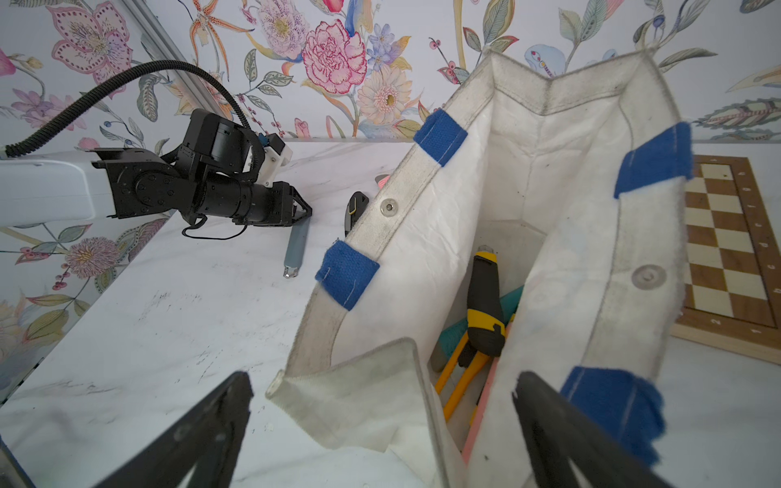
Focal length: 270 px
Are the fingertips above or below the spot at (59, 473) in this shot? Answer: Above.
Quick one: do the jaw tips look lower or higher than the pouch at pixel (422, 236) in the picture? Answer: Lower.
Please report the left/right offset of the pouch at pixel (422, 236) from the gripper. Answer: Right 32 millimeters.
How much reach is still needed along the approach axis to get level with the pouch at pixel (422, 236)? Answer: 139 millimeters.
